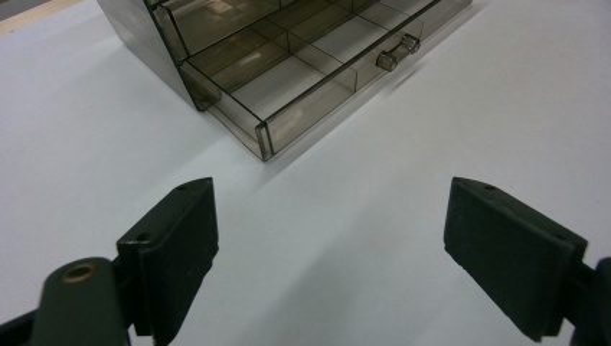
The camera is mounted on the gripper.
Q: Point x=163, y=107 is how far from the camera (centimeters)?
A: It's roughly 22.5 centimetres from the lens.
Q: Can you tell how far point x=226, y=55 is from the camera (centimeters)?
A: It's about 20.8 centimetres away.
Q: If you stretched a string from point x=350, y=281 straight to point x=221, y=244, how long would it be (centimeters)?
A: It's about 6.8 centimetres.
